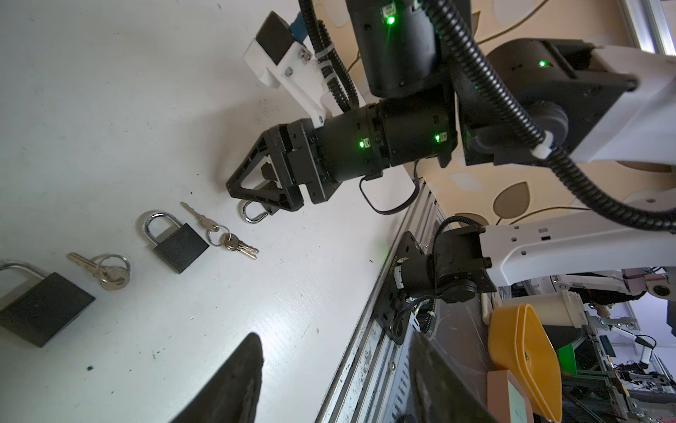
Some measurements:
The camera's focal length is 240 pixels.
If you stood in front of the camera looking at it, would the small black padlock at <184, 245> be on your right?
yes
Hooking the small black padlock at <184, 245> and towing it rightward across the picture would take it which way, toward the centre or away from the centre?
toward the centre
